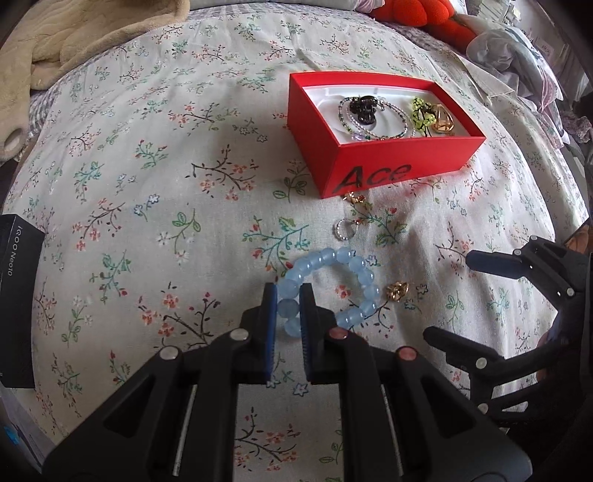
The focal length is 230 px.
**depth of the surface at (398, 162)
[centimeters]**
It's about 15 cm away.

**the camera and the surface at (261, 395) less than 20 cm apart?**
Yep

**Give the depth of the surface at (388, 152) relative to the camera. [centimeters]**
Depth: 13 cm.

**What's the distance to the surface at (454, 283) from the camera position? [centimeters]**
Close to 14 cm.

**What depth would a depth sensor at the camera report for the surface at (341, 195)? [centimeters]**
The surface at (341, 195) sits about 18 cm away.

**Who is nearer to the camera, the surface at (149, 62) or the surface at (388, 378)?**
The closer one is the surface at (388, 378).

**what is distance between the surface at (261, 395) and the surface at (149, 62)
[centimeters]**
Around 49 cm.

